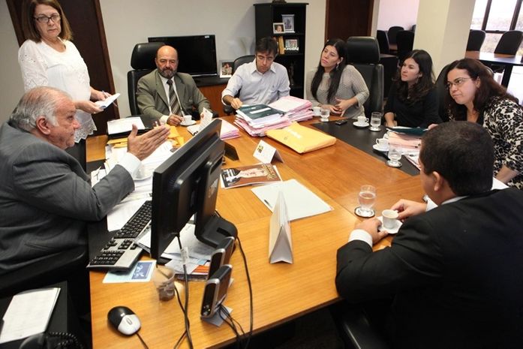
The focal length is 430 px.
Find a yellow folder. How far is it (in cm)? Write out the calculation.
Position in the image: (302, 138)
Edges: (267, 133), (335, 142)
Size in the image = √((335 − 267)² + (142 − 133)²) = 69 px
True size ≈ 35.5 cm
Depth = focal length × true size / size in the image = 430 × 35.5 / 69 = 221.2 cm
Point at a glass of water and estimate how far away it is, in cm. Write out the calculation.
Position in the image: (366, 201)
Edges: (363, 216), (368, 185)
Size in the image = √((368 − 363)² + (216 − 185)²) = 31 px
True size ≈ 11.4 cm
Depth = focal length × true size / size in the image = 430 × 11.4 / 31 = 158.1 cm
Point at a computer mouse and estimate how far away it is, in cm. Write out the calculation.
Position in the image: (124, 320)
Edges: (109, 310), (137, 329)
Size in the image = √((137 − 109)² + (329 − 310)²) = 34 px
True size ≈ 8.7 cm
Depth = focal length × true size / size in the image = 430 × 8.7 / 34 = 110.0 cm
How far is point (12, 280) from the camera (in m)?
1.380
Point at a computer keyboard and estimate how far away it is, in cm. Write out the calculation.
Position in the image: (124, 242)
Edges: (104, 269), (151, 201)
Size in the image = √((151 − 104)² + (269 − 201)²) = 83 px
True size ≈ 26.0 cm
Depth = focal length × true size / size in the image = 430 × 26.0 / 83 = 134.7 cm
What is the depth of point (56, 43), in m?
2.334
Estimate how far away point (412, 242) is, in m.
1.069
